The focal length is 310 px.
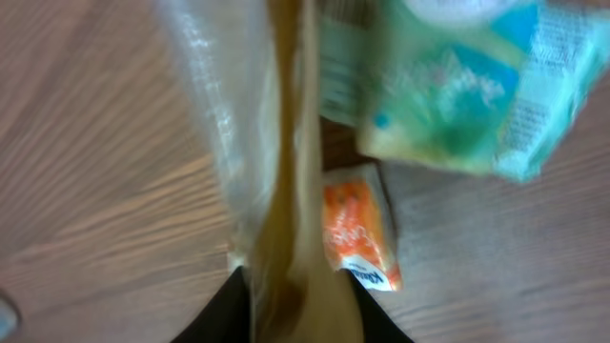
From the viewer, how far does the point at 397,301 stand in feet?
0.731

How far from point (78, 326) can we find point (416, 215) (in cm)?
39.9

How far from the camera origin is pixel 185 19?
17.6 centimetres

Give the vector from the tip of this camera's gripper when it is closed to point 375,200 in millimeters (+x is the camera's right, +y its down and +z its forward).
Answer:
(39, -19, 70)

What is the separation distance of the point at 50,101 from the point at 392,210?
0.841ft

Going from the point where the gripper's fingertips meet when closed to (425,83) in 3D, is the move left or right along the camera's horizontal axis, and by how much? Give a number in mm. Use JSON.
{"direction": "right", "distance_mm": 44}

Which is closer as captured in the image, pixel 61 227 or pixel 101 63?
pixel 101 63

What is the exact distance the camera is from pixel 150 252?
269 mm

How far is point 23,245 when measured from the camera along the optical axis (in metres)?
0.315

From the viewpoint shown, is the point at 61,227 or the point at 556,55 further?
the point at 61,227

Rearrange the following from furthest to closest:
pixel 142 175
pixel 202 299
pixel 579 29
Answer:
pixel 202 299
pixel 142 175
pixel 579 29

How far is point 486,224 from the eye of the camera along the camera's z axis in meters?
0.182

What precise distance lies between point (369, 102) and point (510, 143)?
6.2 centimetres

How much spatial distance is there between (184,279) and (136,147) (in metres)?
0.125

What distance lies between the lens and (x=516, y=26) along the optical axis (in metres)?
0.098

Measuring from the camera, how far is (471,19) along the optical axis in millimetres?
100

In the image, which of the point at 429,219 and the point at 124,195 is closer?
the point at 429,219

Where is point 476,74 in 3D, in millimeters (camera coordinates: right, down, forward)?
(59, -32, 104)

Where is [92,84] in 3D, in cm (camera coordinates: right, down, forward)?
(-14.4, -5.9, 21.1)

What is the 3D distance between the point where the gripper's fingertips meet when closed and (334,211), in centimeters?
7.9

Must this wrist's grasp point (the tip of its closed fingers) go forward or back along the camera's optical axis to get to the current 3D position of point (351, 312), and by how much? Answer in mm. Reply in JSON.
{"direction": "back", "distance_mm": 26}

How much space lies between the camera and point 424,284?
210 millimetres

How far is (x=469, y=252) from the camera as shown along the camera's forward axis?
192 millimetres

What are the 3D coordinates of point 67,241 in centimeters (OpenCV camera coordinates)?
(-22.5, 6.8, 29.4)

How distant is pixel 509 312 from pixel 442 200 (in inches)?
3.75

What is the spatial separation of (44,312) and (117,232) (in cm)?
20.5

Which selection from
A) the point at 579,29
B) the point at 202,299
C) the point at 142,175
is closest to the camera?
the point at 579,29
